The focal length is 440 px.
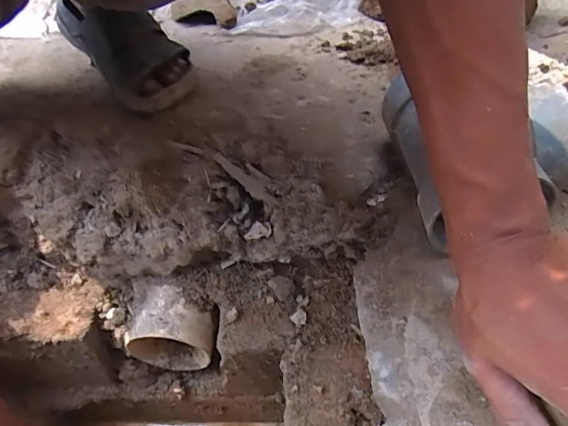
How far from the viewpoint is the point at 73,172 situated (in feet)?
1.819

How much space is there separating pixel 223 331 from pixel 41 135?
1.140 feet

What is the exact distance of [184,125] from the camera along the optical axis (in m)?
0.539

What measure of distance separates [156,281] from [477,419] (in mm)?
414

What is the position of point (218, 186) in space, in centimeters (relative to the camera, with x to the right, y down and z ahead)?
(-8.1, -3.3, 53.1)

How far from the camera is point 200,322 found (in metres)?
0.565

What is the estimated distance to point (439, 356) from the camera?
0.352 meters

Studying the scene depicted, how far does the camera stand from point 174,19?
28.22 inches

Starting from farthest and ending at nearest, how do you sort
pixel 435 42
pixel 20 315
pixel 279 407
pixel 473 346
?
pixel 279 407, pixel 20 315, pixel 473 346, pixel 435 42

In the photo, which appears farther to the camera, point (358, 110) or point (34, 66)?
point (34, 66)

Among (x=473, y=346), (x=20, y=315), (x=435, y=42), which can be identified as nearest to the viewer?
(x=435, y=42)

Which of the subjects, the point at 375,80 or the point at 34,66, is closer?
the point at 375,80

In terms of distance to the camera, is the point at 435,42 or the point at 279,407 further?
the point at 279,407

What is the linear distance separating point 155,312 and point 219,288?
86 mm

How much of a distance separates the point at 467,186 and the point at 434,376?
179 mm

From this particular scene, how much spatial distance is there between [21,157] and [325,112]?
1.265ft

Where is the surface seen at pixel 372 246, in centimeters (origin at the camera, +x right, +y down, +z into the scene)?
(9.8, 3.7, 48.5)

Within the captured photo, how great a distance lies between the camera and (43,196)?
0.547 m

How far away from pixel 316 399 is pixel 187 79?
0.427 metres

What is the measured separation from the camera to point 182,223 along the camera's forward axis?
20.71 inches

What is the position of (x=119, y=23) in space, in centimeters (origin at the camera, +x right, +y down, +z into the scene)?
(-20.3, -23.4, 53.1)

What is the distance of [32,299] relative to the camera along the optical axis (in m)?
0.550

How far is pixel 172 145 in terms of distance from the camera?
53.3cm
